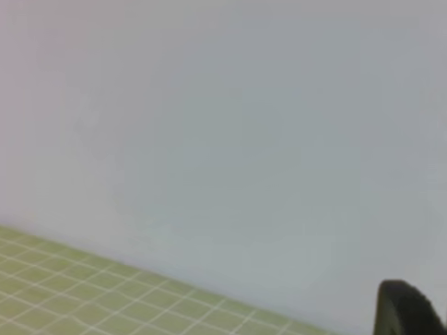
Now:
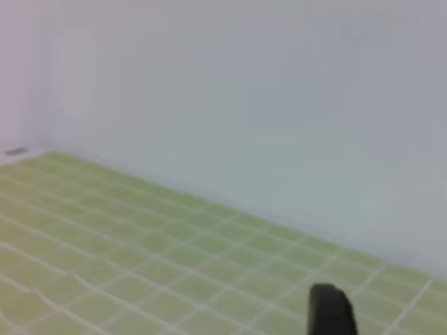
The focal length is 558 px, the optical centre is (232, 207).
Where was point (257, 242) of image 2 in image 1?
[182, 307]
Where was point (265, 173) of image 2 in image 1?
[189, 245]
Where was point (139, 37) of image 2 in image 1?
[74, 126]
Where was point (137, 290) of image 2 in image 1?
out of view
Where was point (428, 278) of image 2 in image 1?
[323, 333]
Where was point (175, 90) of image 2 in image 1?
[108, 172]
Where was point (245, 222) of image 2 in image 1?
[173, 288]
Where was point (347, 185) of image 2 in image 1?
[257, 256]
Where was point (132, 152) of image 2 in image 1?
[70, 224]
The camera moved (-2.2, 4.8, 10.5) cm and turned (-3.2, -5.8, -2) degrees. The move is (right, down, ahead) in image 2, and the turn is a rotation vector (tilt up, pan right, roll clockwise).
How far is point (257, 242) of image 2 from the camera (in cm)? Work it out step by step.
Match in image 1: (182, 307)
Lens distortion: small
Corrected for the turn = (182, 307) rotated by (3.2, 5.8, 2) degrees = (236, 274)
Disparity in y = 274 - 242 = 32 px
Pixels from centre = 274 - 207 = 67 px
Depth = (focal length · move down - pixels from centre · move ahead) / disparity = (558 · 4.8 - 67 · 10.5) / 32 = (2678.4 - 703.5) / 32 = 1974.9 / 32 = 61.7 cm
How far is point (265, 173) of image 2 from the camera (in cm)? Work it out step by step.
Match in image 1: (189, 245)
Lens distortion: small
Corrected for the turn = (189, 245) rotated by (3.2, 5.8, 2) degrees = (245, 213)
Disparity in y = 213 - 173 = 40 px
Pixels from centre = 213 - 207 = 6 px
Depth = (focal length · move down - pixels from centre · move ahead) / disparity = (558 · 4.8 - 6 · 10.5) / 40 = (2678.4 - 63) / 40 = 2615.4 / 40 = 65.4 cm
